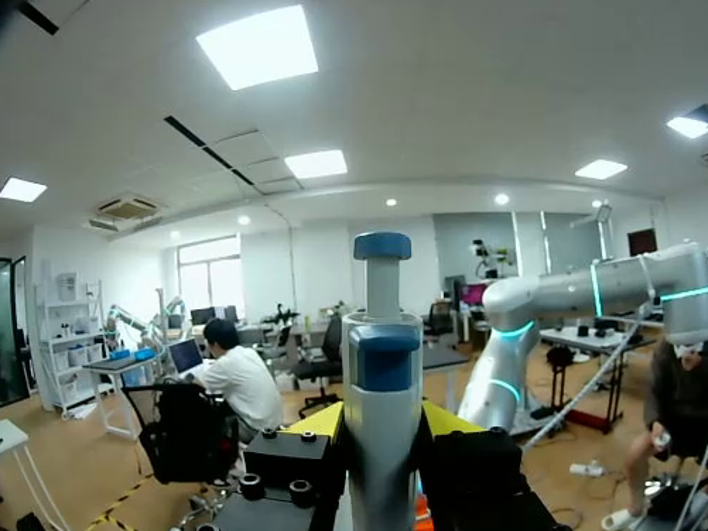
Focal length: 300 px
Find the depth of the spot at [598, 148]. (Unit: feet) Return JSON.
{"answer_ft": 7.9}
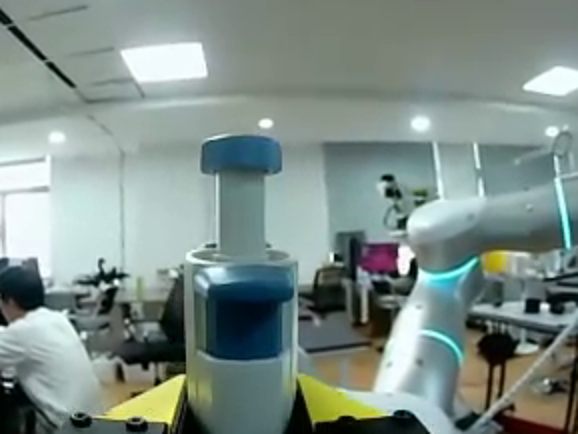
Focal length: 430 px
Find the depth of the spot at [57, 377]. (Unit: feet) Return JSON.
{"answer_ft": 5.1}
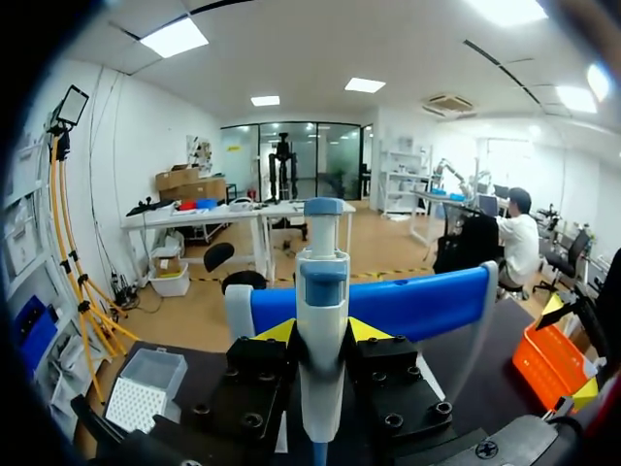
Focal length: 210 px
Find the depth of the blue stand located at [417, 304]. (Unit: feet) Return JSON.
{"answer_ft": 0.6}
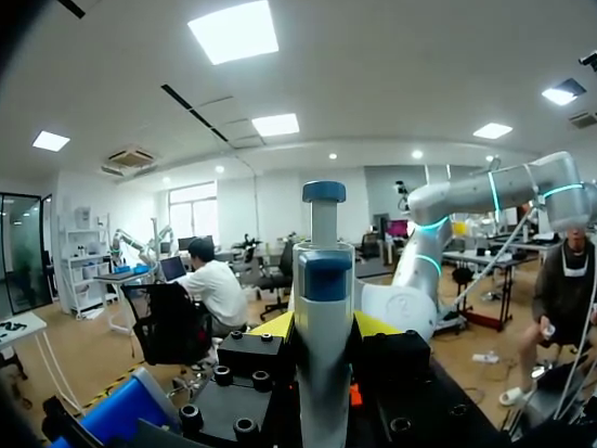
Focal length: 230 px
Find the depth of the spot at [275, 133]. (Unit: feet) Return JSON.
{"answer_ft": 10.8}
